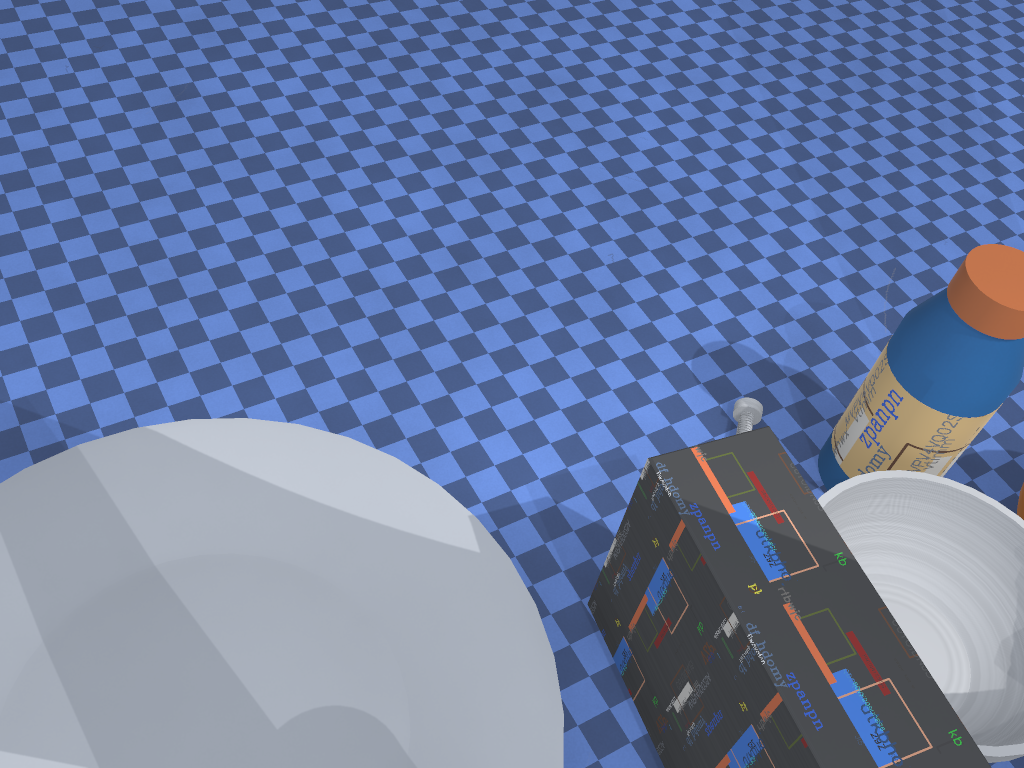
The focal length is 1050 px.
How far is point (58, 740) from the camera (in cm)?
30.9
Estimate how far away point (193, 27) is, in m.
0.544
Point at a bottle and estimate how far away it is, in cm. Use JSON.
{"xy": [937, 375], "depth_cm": 34.6}
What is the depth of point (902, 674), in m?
0.263
